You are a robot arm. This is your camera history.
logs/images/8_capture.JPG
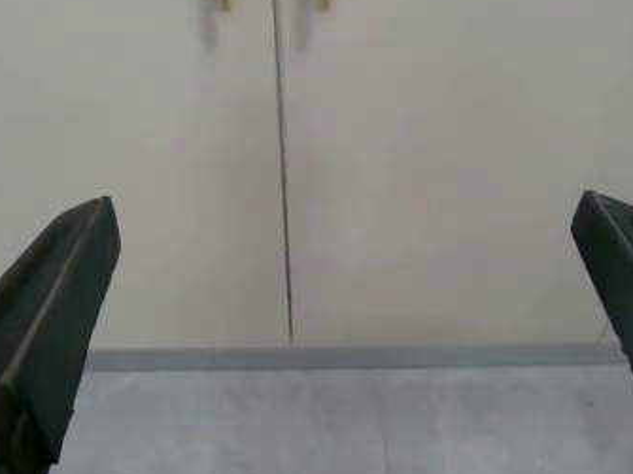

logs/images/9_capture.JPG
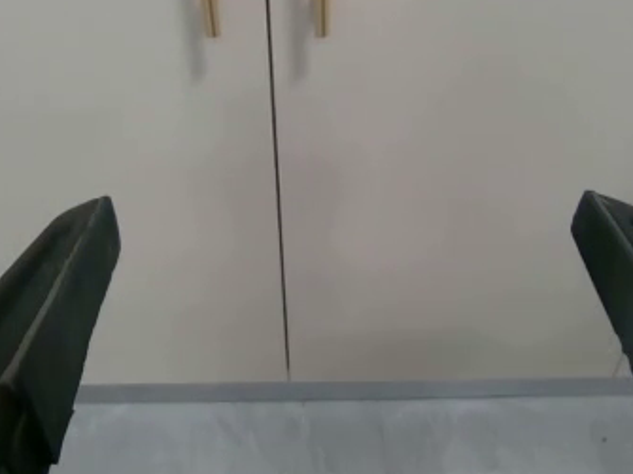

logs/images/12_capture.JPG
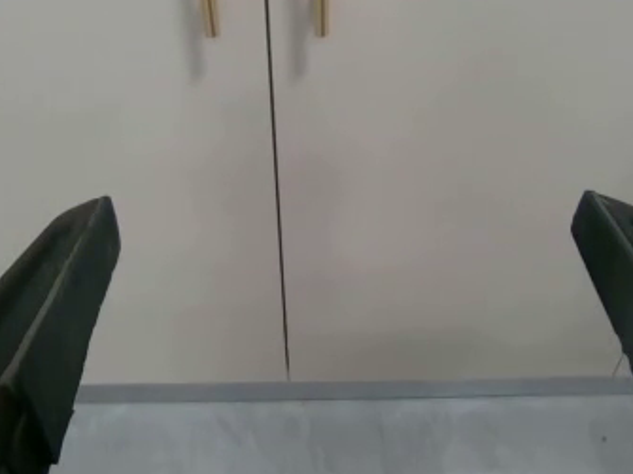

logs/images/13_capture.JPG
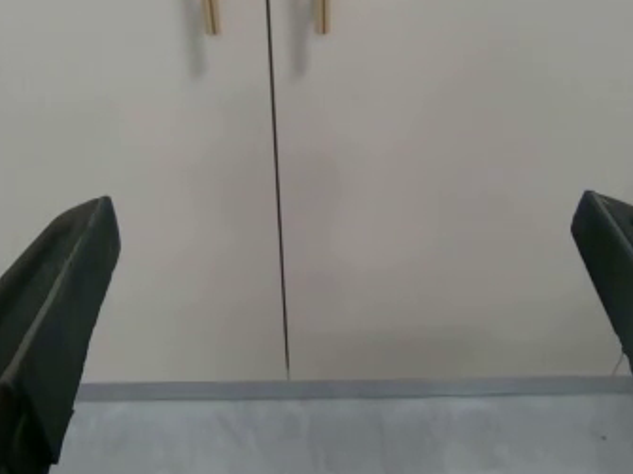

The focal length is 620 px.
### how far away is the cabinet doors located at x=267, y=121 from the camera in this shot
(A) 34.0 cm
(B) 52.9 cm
(B)

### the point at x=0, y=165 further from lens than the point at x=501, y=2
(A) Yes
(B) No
(A)

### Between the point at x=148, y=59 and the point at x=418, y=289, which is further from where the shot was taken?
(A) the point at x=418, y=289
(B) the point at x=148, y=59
(A)

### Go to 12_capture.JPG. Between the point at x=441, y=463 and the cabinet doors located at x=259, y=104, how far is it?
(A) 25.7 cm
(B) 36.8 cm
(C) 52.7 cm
(C)

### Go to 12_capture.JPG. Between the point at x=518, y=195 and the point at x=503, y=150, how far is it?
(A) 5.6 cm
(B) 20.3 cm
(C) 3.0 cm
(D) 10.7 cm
(A)

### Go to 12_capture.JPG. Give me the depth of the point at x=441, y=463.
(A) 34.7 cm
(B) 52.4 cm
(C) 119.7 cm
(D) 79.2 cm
(D)

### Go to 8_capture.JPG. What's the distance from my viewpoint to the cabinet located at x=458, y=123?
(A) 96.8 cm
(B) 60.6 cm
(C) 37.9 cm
(B)

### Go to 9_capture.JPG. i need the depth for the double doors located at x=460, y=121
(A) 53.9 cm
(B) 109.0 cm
(A)

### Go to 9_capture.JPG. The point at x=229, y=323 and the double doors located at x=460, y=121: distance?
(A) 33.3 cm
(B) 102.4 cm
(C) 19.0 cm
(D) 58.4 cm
(A)

